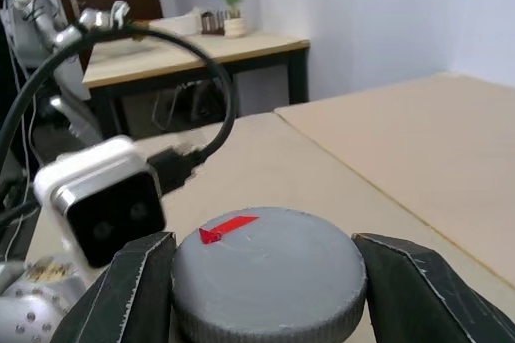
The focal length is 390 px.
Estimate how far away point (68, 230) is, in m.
0.158
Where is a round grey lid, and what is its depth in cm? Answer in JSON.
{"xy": [271, 292], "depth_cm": 8.5}
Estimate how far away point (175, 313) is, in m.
0.089
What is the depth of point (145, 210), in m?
0.180
